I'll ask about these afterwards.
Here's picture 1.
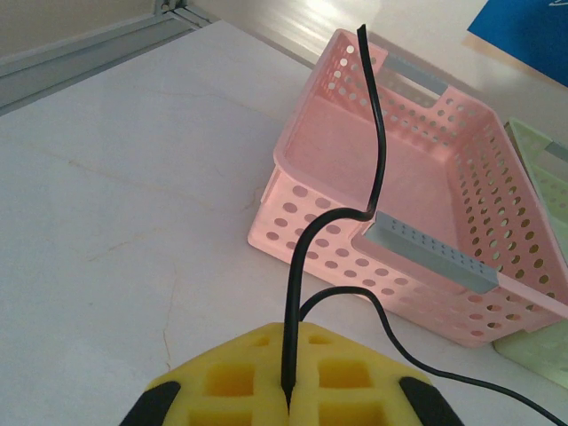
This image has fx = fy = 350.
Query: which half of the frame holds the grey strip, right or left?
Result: right
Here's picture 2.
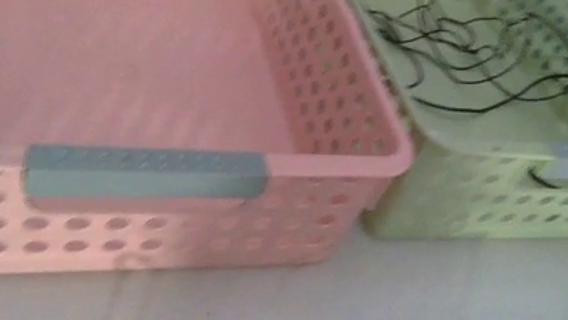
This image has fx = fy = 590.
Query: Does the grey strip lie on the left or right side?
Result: left
